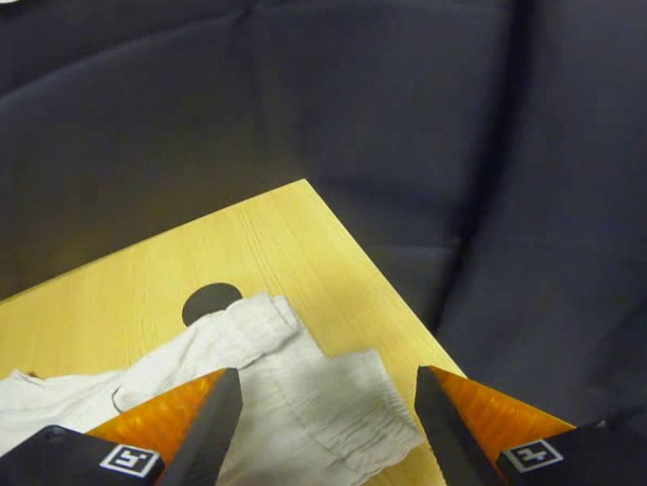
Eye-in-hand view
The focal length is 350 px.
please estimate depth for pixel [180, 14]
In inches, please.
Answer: Looks like 7.2in.
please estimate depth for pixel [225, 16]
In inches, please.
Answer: Looks like 7.9in.
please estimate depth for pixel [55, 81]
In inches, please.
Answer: Looks like 7.0in.
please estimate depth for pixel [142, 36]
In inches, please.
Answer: Looks like 7.3in.
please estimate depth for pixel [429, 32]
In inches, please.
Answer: Looks like 10.2in.
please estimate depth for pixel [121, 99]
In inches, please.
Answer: Looks like 8.7in.
